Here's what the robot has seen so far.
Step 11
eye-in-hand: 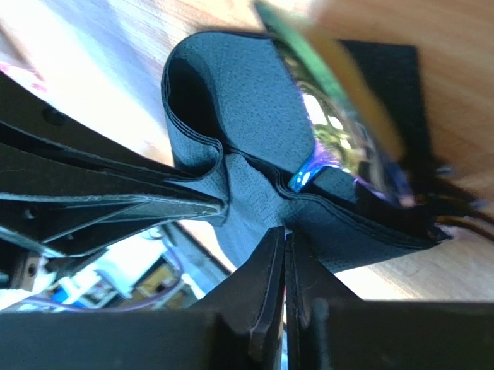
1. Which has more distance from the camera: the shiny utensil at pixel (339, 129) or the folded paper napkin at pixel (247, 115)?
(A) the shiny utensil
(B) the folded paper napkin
B
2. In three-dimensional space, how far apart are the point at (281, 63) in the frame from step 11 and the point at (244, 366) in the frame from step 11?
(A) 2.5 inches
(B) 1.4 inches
A
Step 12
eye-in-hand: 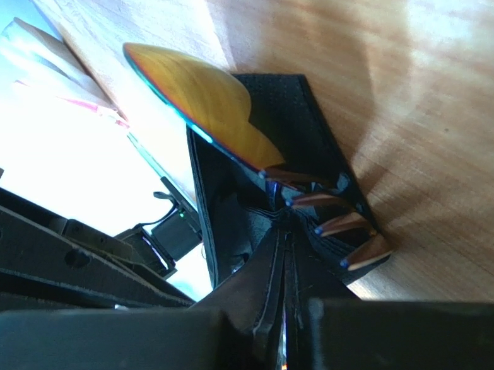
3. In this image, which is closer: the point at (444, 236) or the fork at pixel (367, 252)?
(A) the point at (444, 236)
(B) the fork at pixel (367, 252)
A
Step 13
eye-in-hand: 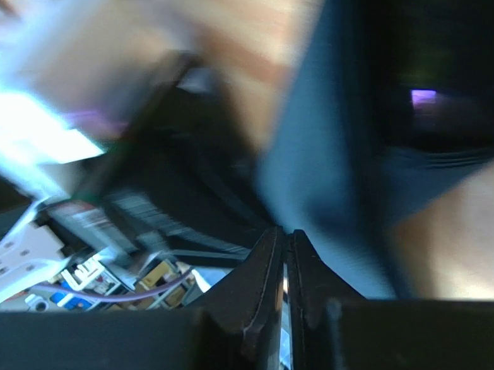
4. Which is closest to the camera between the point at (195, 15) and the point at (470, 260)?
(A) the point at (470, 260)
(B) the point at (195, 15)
A
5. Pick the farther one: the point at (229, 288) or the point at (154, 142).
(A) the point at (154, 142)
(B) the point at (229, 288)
A
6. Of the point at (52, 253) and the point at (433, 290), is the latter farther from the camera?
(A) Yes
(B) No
B
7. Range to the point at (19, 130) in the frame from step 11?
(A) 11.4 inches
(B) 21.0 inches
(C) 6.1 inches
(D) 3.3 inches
C
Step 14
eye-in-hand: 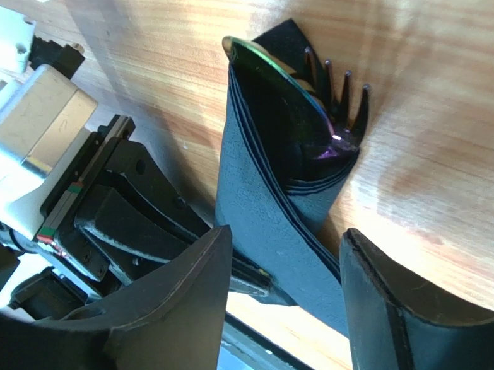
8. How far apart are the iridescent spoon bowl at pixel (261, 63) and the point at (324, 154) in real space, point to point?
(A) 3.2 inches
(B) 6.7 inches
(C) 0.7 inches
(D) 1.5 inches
D
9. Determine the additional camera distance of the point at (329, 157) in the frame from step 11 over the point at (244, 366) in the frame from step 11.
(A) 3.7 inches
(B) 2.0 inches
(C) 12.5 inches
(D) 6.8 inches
B
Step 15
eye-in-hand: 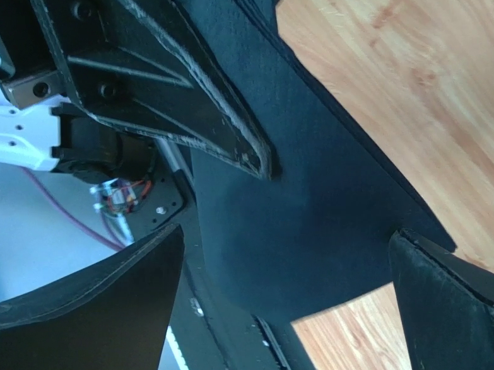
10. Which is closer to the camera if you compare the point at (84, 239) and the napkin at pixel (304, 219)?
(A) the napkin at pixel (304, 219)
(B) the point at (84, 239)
A
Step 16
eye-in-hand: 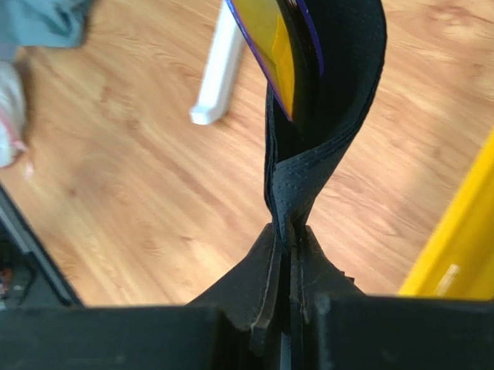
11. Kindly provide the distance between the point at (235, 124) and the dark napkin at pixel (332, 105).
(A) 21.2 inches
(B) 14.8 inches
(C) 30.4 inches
B
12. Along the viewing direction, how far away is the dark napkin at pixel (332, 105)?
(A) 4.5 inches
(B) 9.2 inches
A
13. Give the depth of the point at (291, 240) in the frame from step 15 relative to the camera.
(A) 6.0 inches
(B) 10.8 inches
A
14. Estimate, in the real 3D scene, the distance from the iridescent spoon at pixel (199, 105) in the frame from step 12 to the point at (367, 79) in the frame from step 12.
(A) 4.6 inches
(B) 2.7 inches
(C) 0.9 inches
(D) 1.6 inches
D
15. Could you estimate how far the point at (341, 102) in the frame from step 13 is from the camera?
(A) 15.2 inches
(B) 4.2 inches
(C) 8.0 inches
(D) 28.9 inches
B
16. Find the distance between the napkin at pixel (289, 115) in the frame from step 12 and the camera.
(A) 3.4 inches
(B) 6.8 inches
A
